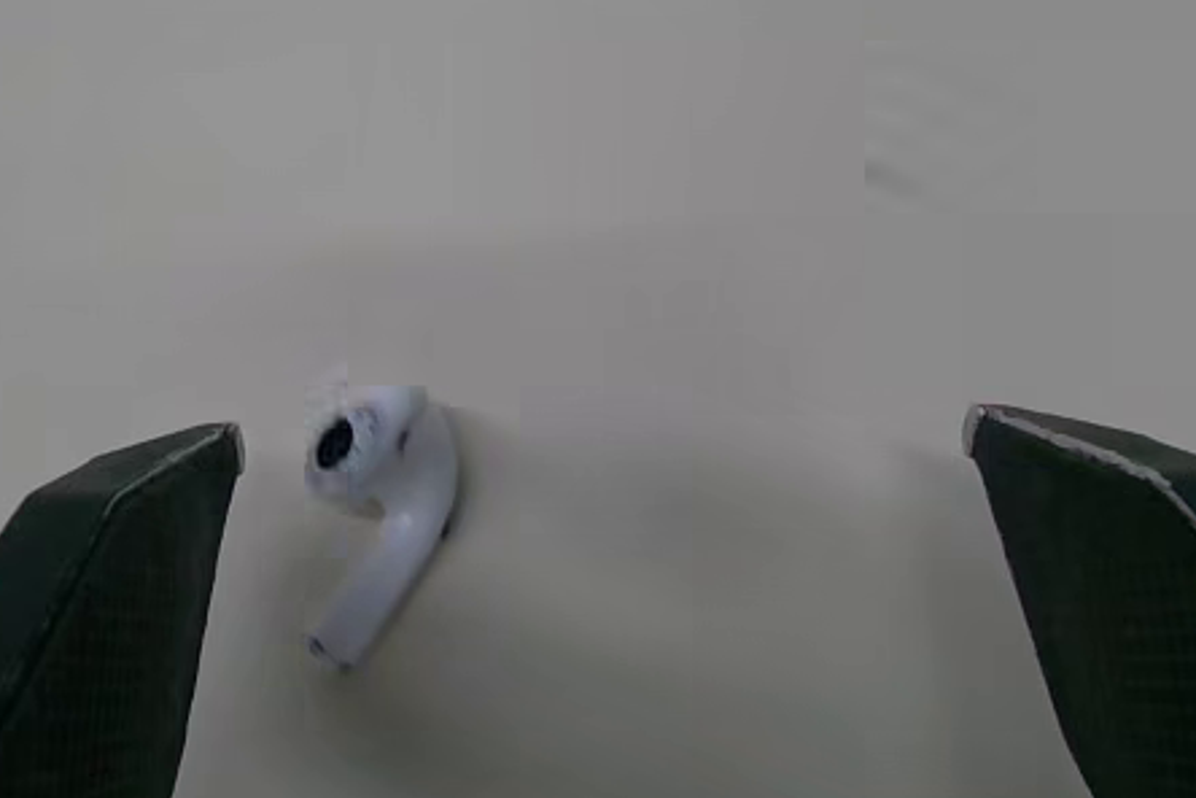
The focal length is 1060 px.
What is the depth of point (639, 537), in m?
0.122
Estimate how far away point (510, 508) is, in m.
0.123
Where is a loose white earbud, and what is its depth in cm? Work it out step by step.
Pixel: (421, 483)
Endpoints: (382, 386), (386, 629)
Size in the image = sqrt((386 - 382)^2 + (629 - 386)^2) = 243 px
Actual size ≈ 2.7 cm
Distance from the camera = focal length * actual size / size in the image = 1060 * 2.7 / 243 = 11.8 cm
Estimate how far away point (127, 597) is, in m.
0.074
